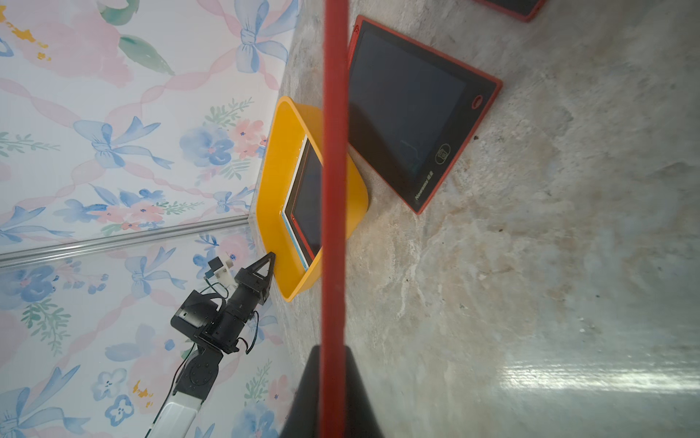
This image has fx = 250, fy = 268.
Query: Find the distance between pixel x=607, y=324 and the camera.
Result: approx. 19 centimetres
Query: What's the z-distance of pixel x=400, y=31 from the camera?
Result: approx. 30 centimetres
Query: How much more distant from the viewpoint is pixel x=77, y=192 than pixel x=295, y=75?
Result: approx. 13 centimetres
